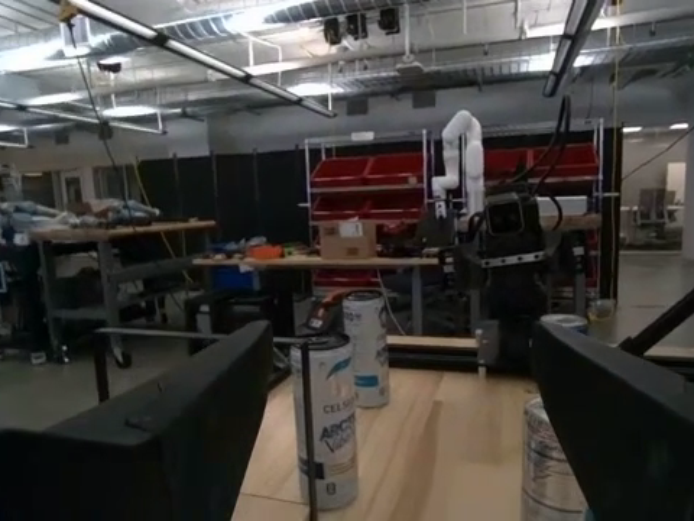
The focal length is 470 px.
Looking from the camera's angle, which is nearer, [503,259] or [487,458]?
[487,458]

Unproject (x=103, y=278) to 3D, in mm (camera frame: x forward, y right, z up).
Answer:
(3574, -1819, -137)

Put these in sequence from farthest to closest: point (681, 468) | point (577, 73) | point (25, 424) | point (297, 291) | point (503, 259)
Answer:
1. point (577, 73)
2. point (297, 291)
3. point (25, 424)
4. point (503, 259)
5. point (681, 468)

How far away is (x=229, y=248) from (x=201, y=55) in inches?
71.16

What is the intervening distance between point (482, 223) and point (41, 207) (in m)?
4.036

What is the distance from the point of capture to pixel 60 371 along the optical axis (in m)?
3.509

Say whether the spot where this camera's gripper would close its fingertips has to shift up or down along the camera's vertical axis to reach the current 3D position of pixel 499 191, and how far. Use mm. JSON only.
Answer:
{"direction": "up", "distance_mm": 112}

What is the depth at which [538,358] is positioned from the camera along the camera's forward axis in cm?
10.2

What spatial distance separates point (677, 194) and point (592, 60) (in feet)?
5.127

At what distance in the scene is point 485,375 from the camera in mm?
732

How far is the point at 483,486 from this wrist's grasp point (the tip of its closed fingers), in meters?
0.411

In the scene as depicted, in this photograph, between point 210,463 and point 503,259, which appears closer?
point 210,463

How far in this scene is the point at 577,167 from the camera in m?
4.081

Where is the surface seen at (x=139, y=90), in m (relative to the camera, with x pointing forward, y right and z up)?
(5.023, -2.178, 1.788)

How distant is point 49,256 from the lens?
11.994 ft

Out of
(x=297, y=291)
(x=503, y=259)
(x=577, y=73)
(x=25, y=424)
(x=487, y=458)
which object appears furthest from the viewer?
(x=577, y=73)

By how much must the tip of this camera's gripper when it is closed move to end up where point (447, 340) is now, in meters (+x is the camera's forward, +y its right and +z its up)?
(0.814, 0.185, -0.140)

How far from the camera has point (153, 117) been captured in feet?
17.199

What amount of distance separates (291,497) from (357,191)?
4.312 meters

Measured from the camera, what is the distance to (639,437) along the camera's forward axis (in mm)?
70

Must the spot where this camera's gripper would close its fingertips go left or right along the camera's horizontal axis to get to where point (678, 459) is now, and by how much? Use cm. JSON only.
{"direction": "right", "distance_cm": 3.1}

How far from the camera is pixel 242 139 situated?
17.104 ft

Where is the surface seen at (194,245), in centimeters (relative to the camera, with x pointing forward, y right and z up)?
(431.9, -138.0, 13.6)

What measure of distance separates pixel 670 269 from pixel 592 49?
7.314 ft

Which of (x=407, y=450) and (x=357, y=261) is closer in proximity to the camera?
(x=407, y=450)

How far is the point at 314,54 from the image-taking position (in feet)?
14.851

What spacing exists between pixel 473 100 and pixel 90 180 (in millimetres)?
4091
